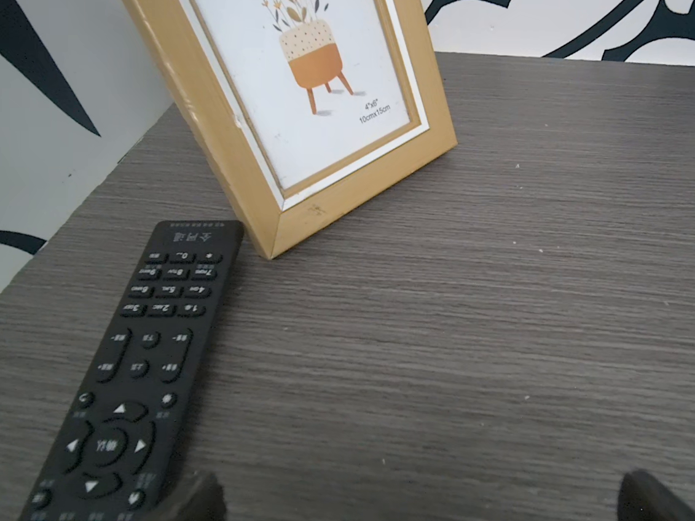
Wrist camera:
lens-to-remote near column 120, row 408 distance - 17.3 centimeters.
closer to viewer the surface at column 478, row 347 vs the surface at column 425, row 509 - The surface at column 425, row 509.
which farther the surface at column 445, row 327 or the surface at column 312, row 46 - The surface at column 312, row 46.
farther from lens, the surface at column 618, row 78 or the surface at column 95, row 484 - The surface at column 618, row 78.
